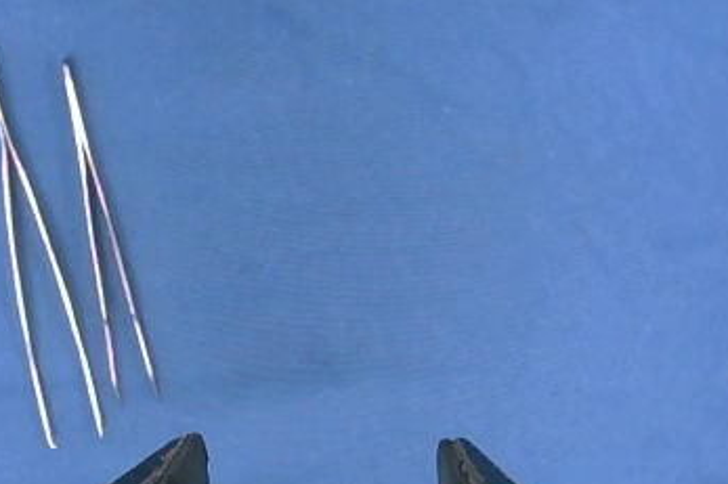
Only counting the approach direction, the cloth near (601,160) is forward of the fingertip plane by 17 cm.
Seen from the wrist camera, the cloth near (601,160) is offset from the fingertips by 10 cm to the right.
